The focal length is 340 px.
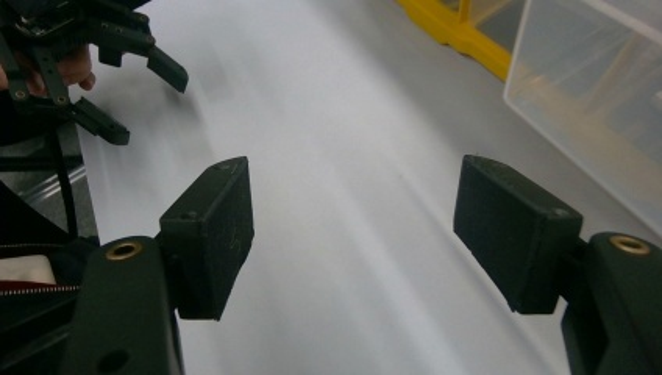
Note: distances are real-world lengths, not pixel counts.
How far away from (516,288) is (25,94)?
1.021 feet

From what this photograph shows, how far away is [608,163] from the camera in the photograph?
221 mm

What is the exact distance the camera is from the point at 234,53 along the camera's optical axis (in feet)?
1.21

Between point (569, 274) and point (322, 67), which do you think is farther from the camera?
point (322, 67)

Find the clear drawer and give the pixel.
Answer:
(594,102)

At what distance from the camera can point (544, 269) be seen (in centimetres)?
7.5

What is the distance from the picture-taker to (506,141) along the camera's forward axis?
0.26 m

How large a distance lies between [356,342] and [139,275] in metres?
0.18

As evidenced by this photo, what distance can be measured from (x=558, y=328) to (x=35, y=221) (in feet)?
1.87

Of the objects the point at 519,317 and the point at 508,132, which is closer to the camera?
the point at 519,317

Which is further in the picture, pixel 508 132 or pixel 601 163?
pixel 508 132

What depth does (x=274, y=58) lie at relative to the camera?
1.159ft

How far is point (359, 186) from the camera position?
0.27 m

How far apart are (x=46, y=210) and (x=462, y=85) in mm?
1435

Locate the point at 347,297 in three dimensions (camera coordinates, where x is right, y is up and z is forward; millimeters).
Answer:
(12, -76, 232)

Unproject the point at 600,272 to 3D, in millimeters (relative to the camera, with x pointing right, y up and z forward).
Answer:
(51, -16, 64)

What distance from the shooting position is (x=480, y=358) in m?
0.20

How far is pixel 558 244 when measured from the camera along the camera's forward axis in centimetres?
7.3
